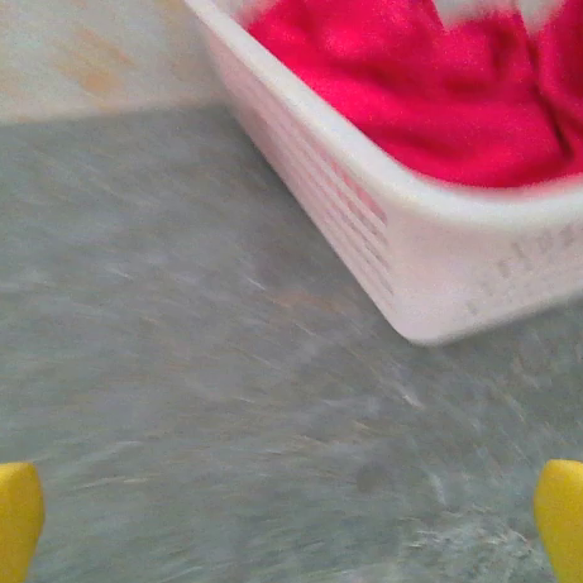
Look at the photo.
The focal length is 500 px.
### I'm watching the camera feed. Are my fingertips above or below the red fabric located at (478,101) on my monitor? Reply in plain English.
In the image, the fingertips are below the red fabric located at (478,101).

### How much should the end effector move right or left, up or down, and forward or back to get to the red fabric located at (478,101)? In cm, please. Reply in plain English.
10.9 cm to the right, 5.1 cm up and 23.1 cm forward to get there.

